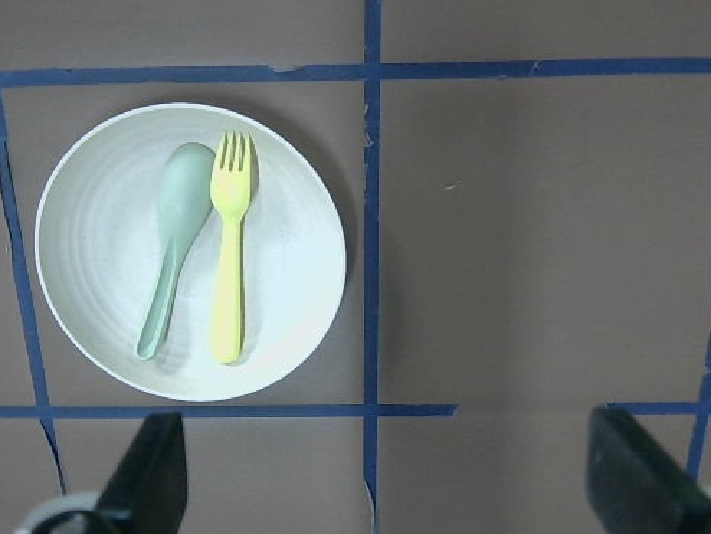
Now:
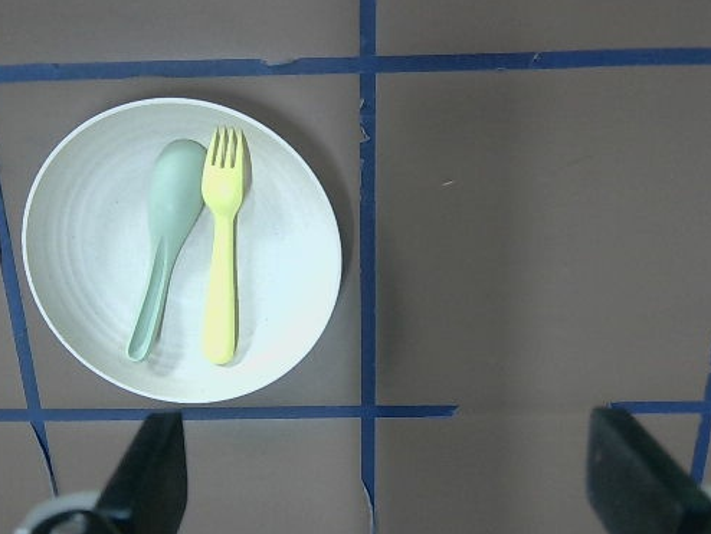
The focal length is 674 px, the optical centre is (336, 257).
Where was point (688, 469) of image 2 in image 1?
[685, 470]
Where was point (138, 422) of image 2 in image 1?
[140, 422]
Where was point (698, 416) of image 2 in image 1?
[693, 417]
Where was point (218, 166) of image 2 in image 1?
[226, 169]
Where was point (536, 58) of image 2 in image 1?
[536, 66]
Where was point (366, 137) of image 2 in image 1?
[370, 142]
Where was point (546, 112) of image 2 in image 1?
[545, 119]
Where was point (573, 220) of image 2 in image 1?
[572, 224]
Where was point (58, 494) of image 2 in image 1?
[64, 492]
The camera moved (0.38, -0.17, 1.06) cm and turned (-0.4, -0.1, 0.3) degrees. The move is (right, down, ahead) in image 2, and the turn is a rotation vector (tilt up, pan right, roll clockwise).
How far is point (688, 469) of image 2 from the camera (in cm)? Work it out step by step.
Same point in image 1: (685, 470)
Lens distortion: small
Corrected for the turn = (685, 470) rotated by (0.4, 0.1, -0.3) degrees = (687, 463)
Shift in y = 463 - 469 = -6 px, too small to triangulate
Estimated depth ≈ 48.7 cm
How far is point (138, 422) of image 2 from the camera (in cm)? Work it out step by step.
Same point in image 1: (140, 422)
Lens distortion: small
Corrected for the turn = (140, 422) rotated by (0.4, 0.1, -0.3) degrees = (142, 418)
Shift in x = 142 - 138 = 4 px, too small to triangulate
Estimated depth ≈ 48.5 cm
